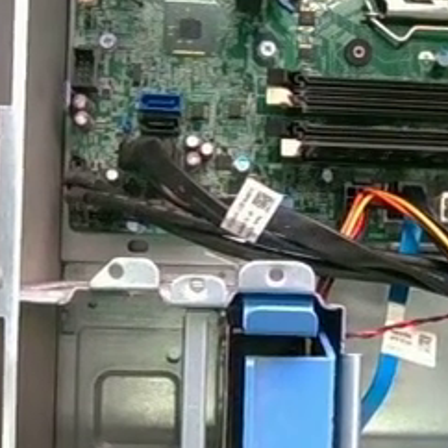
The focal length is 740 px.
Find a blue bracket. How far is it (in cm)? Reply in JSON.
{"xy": [287, 387], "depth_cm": 16.7}
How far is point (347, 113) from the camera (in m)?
0.299
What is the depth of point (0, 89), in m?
0.152
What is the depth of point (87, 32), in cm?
30.1
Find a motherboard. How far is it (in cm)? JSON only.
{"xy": [336, 2], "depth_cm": 30.9}
